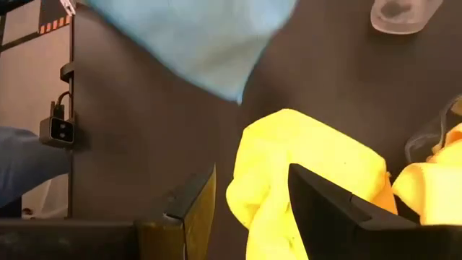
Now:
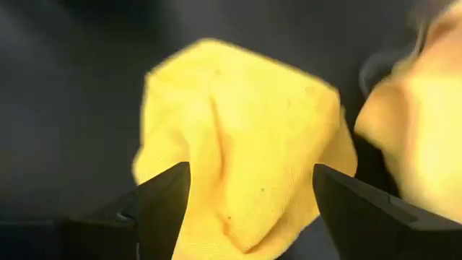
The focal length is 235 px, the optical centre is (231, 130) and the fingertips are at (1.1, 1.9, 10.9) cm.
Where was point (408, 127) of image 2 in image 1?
[425, 199]
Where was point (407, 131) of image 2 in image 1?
[425, 201]
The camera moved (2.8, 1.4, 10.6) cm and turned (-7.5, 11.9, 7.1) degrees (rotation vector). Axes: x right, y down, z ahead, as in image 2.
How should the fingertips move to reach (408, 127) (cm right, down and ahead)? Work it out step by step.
Match in image 1: (425, 199)
Lens distortion: small
Without the rotation = (425, 199) rotated by (7.5, -11.9, -7.1) degrees = (355, 142)
Shift in x = 355 - 408 = -53 px
Pixels from centre = 355 - 231 = 124 px
Depth = (focal length × move right - pixels from centre × move ahead) / shift = (235 × 2.8 - 124 × 10.6) / (-53) = (658 - 1314.4) / (-53) = -656.4 / (-53) = 12.4 cm
Right of the camera = (x - centre x) × depth / focal length = (408 - 231) × 12.4 / 235 = 9.3 cm
Down from the camera = (y - centre y) × depth / focal length = (127 - 130) × 12.4 / 235 = -0.2 cm
From the fingertips = (right, down, depth) - fingertips = (9.3, -0.2, 12.4) - (1.1, 1.9, 10.9) = (8.2, -2.1, 1.5) cm
Between the fingers? no
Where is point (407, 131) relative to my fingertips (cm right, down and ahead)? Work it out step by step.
Match in image 1: (425, 201)
Lens distortion: small
Without the rotation = (425, 201) rotated by (7.5, -11.9, -7.1) degrees = (355, 144)
Shift in x = 355 - 407 = -52 px
Pixels from centre = 355 - 231 = 124 px
Depth = (focal length × move right - pixels from centre × move ahead) / shift = (235 × 2.8 - 124 × 10.6) / (-52) = (658 - 1314.4) / (-52) = -656.4 / (-52) = 12.6 cm
Right of the camera = (x - centre x) × depth / focal length = (407 - 231) × 12.6 / 235 = 9.4 cm
Down from the camera = (y - centre y) × depth / focal length = (131 - 130) × 12.6 / 235 = 0.1 cm
From the fingertips = (right, down, depth) - fingertips = (9.4, 0.1, 12.6) - (1.1, 1.9, 10.9) = (8.3, -1.8, 1.7) cm
Between the fingers? no
